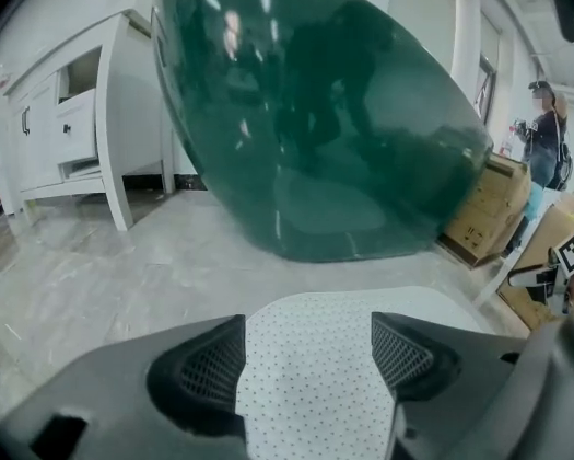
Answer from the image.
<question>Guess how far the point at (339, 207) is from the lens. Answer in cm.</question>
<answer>34.0 cm</answer>
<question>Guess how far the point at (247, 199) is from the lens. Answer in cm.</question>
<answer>34.4 cm</answer>
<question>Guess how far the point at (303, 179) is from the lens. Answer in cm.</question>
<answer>29.4 cm</answer>
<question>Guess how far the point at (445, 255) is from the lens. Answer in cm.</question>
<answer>58.8 cm</answer>
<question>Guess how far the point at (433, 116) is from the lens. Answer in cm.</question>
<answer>22.1 cm</answer>
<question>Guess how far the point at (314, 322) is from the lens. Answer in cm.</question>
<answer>30.8 cm</answer>
